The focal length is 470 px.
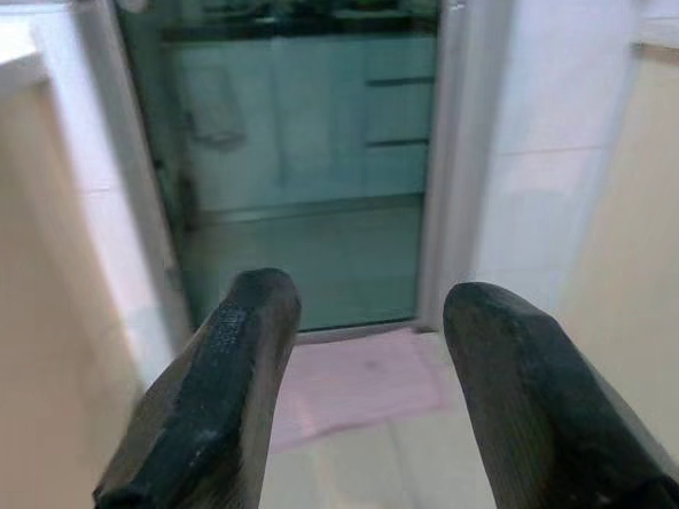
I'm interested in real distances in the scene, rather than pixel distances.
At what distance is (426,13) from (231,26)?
39.3 cm

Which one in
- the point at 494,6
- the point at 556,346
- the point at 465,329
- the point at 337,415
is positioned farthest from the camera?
the point at 337,415

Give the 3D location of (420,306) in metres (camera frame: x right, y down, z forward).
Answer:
(0.221, 0.144, 1.281)

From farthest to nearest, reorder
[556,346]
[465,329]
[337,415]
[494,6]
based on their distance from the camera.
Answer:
[337,415] → [494,6] → [465,329] → [556,346]

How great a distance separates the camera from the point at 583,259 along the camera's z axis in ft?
3.509

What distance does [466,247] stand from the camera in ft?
3.525

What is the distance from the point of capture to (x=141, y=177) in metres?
0.929

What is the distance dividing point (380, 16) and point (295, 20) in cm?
17.1

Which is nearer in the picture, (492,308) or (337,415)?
(492,308)

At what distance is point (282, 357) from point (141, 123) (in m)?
0.973

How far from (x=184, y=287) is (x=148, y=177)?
289 mm

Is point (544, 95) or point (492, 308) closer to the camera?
point (492, 308)

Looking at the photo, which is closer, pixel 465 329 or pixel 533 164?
pixel 465 329

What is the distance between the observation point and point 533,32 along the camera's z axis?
32.85 inches

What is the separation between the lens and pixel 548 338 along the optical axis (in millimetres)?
71

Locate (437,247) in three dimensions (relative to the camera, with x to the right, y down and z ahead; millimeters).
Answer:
(244, -18, 1168)

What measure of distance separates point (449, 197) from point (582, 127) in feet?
0.998

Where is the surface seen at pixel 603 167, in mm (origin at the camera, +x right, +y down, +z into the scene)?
(549, -180, 969)

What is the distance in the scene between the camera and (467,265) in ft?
3.561

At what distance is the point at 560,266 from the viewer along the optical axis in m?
1.096

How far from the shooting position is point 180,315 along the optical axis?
1.075 meters

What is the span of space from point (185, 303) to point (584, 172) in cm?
94.1

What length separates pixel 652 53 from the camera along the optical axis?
0.841 meters
